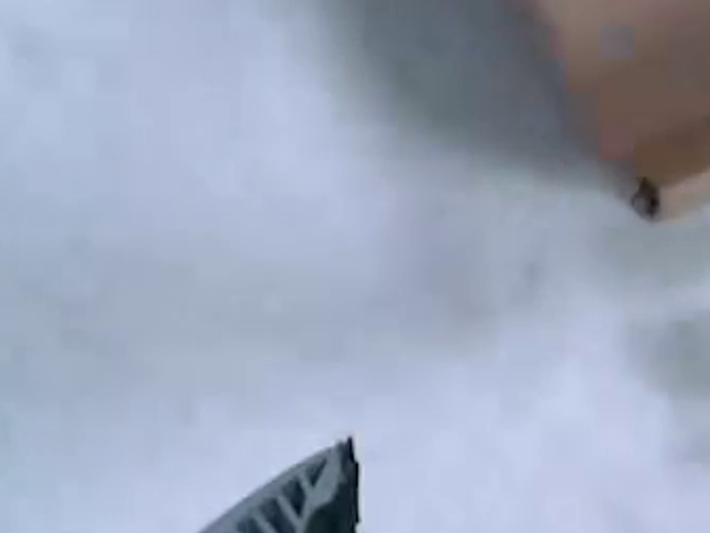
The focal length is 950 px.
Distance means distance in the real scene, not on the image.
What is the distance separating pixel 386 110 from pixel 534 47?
31 millimetres

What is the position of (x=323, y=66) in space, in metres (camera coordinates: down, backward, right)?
(-0.040, -0.193, -0.006)

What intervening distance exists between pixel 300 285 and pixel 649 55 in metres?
0.083

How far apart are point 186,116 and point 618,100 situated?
0.086 m

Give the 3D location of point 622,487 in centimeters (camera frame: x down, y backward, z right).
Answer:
(4.6, -19.2, 5.6)

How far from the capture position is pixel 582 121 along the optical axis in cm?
18.6

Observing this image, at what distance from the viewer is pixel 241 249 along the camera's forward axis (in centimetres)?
20.0

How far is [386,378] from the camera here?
198 millimetres

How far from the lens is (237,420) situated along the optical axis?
205 mm

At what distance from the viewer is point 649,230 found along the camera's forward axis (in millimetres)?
186

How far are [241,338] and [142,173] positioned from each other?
0.129 feet

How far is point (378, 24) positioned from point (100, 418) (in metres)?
0.102

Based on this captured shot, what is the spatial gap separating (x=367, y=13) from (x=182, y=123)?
4.4 cm

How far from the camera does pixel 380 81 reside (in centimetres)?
19.2

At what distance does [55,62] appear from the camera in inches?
7.98

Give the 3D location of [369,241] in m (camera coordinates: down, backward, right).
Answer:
(-0.005, -0.196, 0.003)

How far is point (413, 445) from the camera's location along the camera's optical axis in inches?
7.85

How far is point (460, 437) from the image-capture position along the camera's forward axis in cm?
19.7
